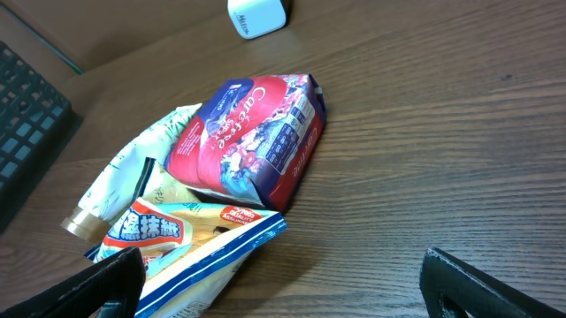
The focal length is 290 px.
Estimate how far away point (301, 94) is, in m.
0.249
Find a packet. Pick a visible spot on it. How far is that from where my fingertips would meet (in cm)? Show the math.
Where the fingertips would meet: pixel (279, 262), depth ≈ 9.5 cm
Packet: pixel (239, 155), depth ≈ 23.3 cm
Ahead = object depth - fingertip depth = 23.3 - 9.5 = 13.8 cm
Right of the fingertips ≈ -3.3 cm
Down from the fingertips ≈ -3.6 cm
Straight-line distance = √(ahead² + right² + down²) = √(13.8² + (-3.3)² + (-3.6)²) = 14.6 cm
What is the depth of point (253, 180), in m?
0.219
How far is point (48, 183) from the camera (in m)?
0.524
